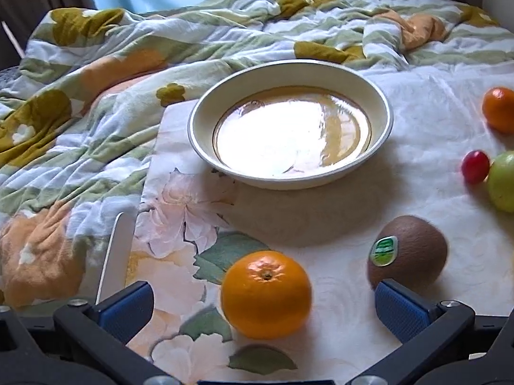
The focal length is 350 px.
The way the bright orange at pixel (266, 294) must go, vertically in the frame, to land at the cream bowl at pixel (381, 110) is up.
The cream bowl at pixel (381, 110), compared to the bright orange at pixel (266, 294), appears on the right side in the image.
For it to be horizontally centred in the picture, the brown kiwi would have to travel to the left.
Relative to the cream bowl at pixel (381, 110), the brown kiwi in camera depth is closer.
